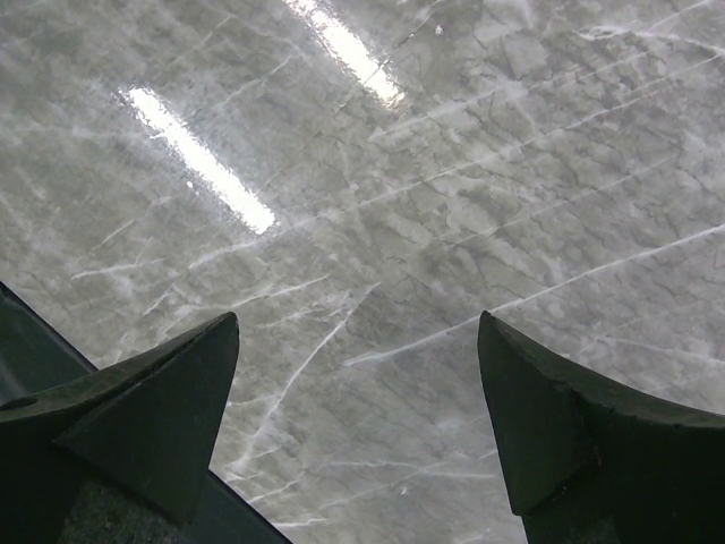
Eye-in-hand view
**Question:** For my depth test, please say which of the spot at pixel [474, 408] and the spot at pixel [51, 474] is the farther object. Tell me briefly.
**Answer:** That's the spot at pixel [474, 408].

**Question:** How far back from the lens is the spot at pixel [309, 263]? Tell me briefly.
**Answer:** I'd say 0.233 m.

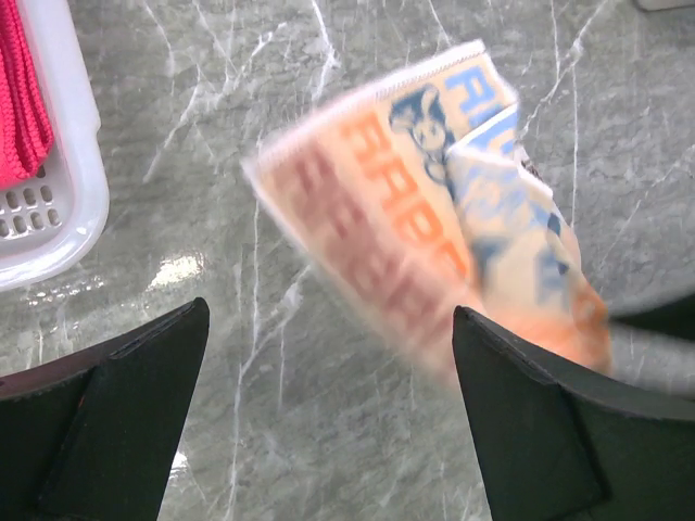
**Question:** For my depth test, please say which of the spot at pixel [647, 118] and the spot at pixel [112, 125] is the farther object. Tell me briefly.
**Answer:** That's the spot at pixel [647, 118].

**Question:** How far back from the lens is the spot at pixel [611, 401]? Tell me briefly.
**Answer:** I'd say 0.070 m.

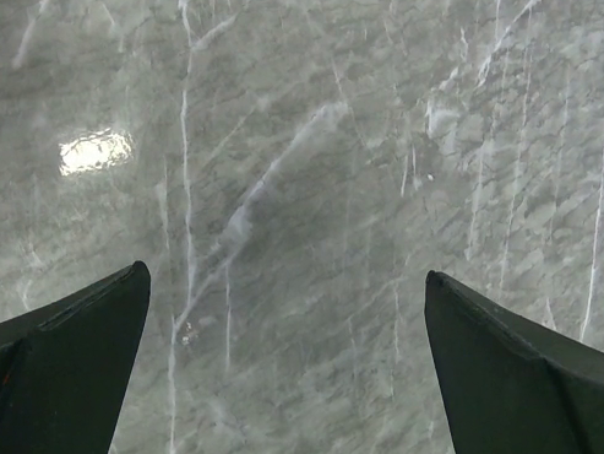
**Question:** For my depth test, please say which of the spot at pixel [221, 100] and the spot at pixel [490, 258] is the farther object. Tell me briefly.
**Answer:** That's the spot at pixel [490, 258].

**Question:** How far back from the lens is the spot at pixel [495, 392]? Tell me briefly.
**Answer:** I'd say 0.094 m.

